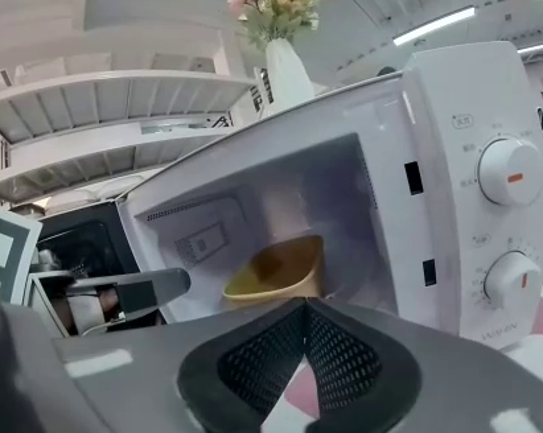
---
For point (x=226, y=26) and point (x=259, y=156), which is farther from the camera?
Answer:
point (x=226, y=26)
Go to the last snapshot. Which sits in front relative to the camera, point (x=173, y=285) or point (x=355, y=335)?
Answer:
point (x=355, y=335)
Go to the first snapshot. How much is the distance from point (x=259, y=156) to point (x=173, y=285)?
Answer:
about 0.126m
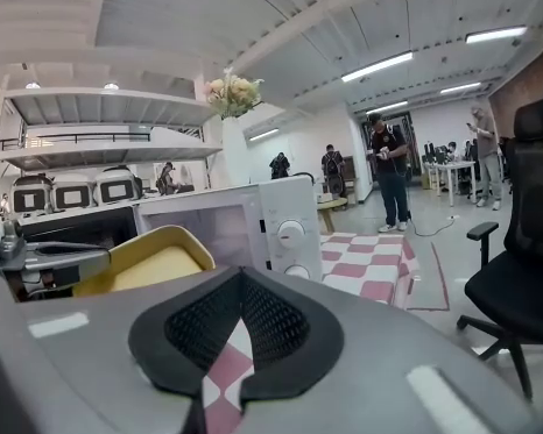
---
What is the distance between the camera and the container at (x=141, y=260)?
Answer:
about 0.211m
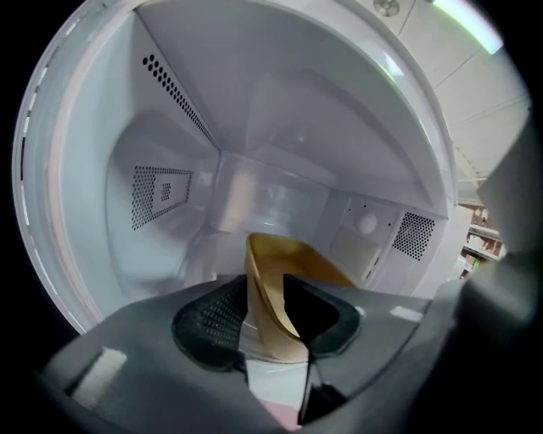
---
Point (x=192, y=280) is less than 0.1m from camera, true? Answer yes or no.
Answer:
no
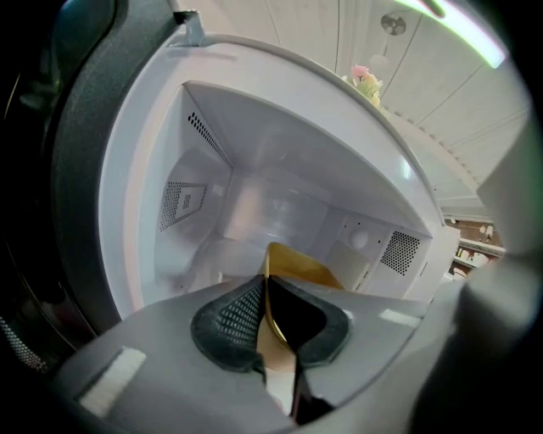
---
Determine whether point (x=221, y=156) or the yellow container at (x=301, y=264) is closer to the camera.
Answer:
point (x=221, y=156)
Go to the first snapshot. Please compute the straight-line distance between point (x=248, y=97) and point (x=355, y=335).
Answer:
about 2.216m
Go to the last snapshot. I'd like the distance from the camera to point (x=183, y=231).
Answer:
about 0.169m
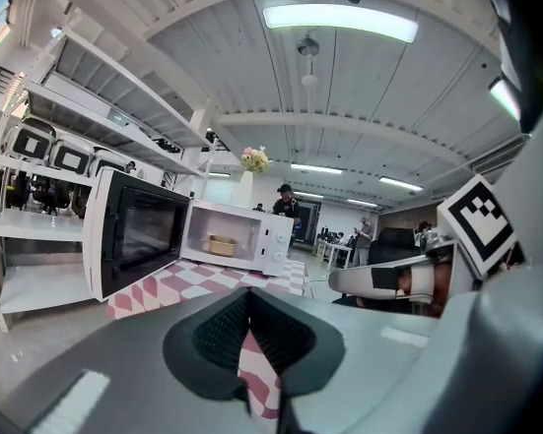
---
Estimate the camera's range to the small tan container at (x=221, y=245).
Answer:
about 0.545m
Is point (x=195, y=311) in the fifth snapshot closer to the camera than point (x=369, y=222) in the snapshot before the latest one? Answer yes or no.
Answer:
yes
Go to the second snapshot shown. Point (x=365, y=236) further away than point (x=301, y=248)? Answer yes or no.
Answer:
yes
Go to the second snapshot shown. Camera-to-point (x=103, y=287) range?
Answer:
about 0.165m
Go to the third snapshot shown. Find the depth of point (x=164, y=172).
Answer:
about 0.106m
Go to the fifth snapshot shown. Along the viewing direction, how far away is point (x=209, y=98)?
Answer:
about 2.005m
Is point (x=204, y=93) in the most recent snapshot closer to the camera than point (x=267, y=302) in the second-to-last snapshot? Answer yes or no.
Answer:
no
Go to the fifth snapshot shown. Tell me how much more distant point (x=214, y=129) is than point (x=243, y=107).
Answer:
about 0.378m
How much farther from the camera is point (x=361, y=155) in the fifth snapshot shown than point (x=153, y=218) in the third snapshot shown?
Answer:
2.936m
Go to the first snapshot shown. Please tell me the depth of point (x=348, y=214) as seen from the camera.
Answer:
about 0.389m
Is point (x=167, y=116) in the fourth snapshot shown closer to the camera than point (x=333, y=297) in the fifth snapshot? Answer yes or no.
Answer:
yes
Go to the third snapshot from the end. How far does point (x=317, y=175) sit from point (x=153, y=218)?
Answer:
about 0.272m
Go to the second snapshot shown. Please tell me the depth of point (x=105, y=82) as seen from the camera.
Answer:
about 1.473m
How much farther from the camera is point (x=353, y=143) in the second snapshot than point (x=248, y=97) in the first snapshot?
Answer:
2.016m
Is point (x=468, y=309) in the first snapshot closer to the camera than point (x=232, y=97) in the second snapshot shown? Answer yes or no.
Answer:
yes
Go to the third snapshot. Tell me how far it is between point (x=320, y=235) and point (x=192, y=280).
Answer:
about 0.289m
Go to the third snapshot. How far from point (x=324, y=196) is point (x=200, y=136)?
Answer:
about 0.293m
